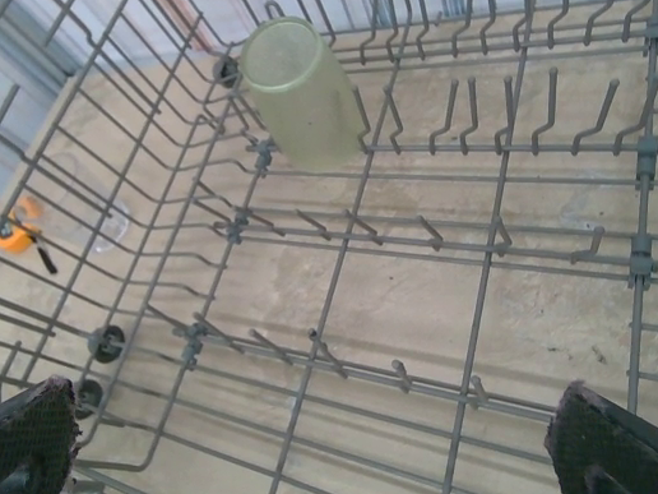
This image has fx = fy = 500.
> Work out how far the pale yellow-green cup at <301, 93> is from the camera's viewpoint.
It's 13.0 inches away.
> Work out how far the point at <409, 272> is from the camera's viewpoint.
It's 15.9 inches away.
> Work out how far the point at <1, 175> is from the camera's viewpoint.
It's 29.5 inches away.
> Work out how far the point at <421, 47> is from the camera's viewpoint.
It's 18.8 inches away.
> Work out how far the point at <381, 360> is from the camera's viewpoint.
It's 14.9 inches away.
> Work out how far the point at <167, 56> is from the camera's viewpoint.
It's 27.6 inches away.
